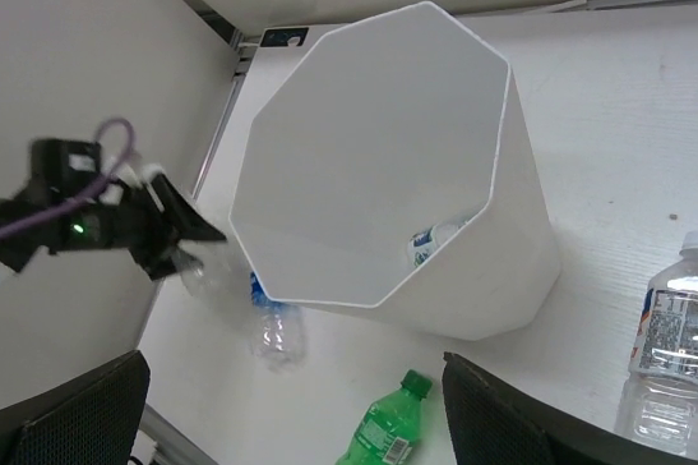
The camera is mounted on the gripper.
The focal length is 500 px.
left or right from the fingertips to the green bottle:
Right
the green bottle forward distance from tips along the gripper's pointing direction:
0.146m
